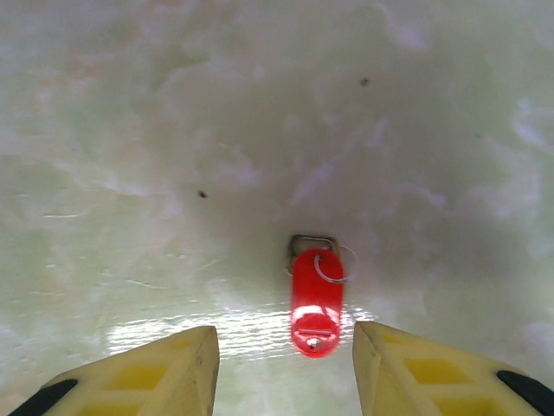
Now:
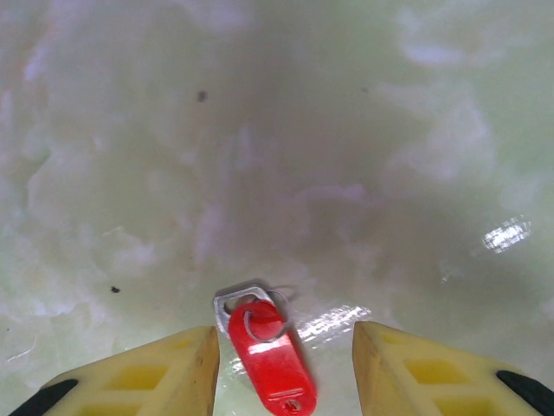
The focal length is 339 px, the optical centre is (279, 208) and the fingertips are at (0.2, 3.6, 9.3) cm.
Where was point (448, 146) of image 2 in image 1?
[512, 197]
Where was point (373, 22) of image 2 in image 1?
[502, 95]
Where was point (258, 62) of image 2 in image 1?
[416, 81]
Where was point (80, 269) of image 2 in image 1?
[177, 164]
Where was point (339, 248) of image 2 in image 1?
[409, 234]
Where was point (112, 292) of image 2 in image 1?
[199, 196]
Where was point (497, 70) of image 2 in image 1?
out of view
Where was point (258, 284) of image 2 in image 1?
[333, 239]
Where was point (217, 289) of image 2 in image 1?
[297, 229]
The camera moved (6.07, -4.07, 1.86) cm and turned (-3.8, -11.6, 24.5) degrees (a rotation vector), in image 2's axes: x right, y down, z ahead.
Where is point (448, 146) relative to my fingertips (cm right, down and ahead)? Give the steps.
In image 1: (512, 197)
Lens distortion: small
Corrected for the turn = (512, 197) rotated by (3.8, 11.6, -24.5) degrees = (596, 40)
Shift in x = 596 - 448 = 148 px
Pixels from centre = 596 - 279 = 317 px
Depth = (focal length * move right - pixels from centre * move ahead) / shift = (339 * 6.07 - 317 * 1.86) / 148 = (2057.73 - 589.62) / 148 = 1468.11 / 148 = 9.9 cm
Right of the camera = (x - centre x) * depth / focal length = (448 - 279) * 9.9 / 339 = 4.9 cm
Down from the camera = (y - centre y) * depth / focal length = (146 - 208) * 9.9 / 339 = -1.8 cm
Offset = (right, down, depth) - fingertips = (4.9, -1.8, 9.9) - (0.2, 3.6, 9.3) = (4.7, -5.4, 0.6) cm
Between the fingers? no
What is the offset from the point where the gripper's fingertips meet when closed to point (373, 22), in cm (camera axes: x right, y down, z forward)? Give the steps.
In image 1: (502, 95)
Lens distortion: small
Corrected for the turn = (502, 95) rotated by (3.8, 11.6, -24.5) degrees = (534, -67)
Shift in x = 534 - 373 = 161 px
Pixels from centre = 534 - 279 = 255 px
Depth = (focal length * move right - pixels from centre * move ahead) / shift = (339 * 6.07 - 255 * 1.86) / 161 = (2057.73 - 474.3) / 161 = 1583.43 / 161 = 9.8 cm
Right of the camera = (x - centre x) * depth / focal length = (373 - 279) * 9.8 / 339 = 2.7 cm
Down from the camera = (y - centre y) * depth / focal length = (22 - 208) * 9.8 / 339 = -5.4 cm
Offset = (right, down, depth) - fingertips = (2.7, -5.4, 9.8) - (0.2, 3.6, 9.3) = (2.5, -9.0, 0.5) cm
Between the fingers? no
